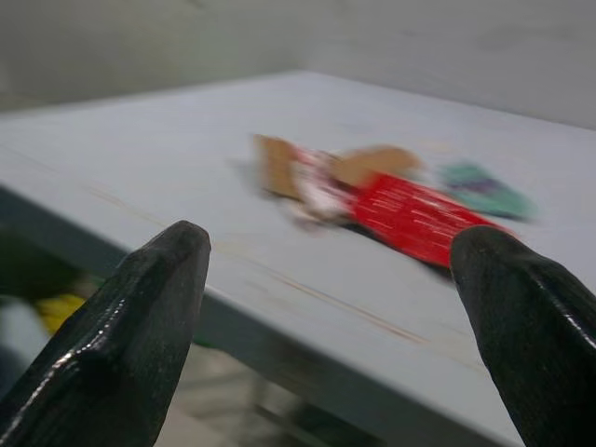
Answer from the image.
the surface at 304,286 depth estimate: 24.2 cm
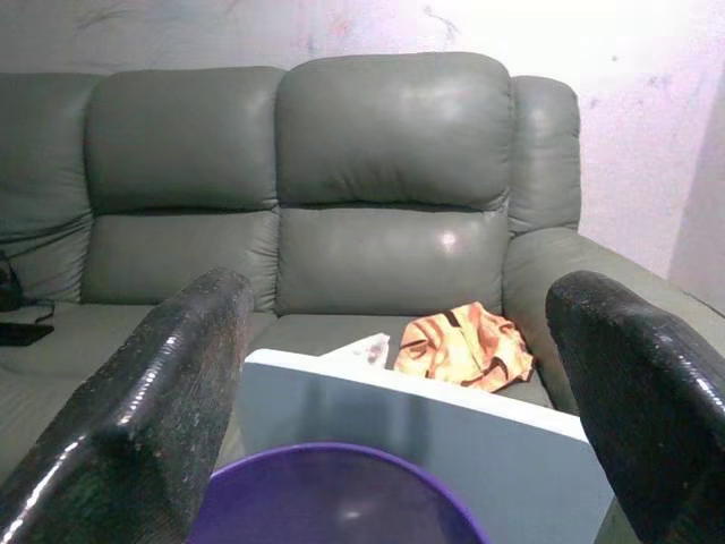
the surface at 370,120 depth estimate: 95.2 cm
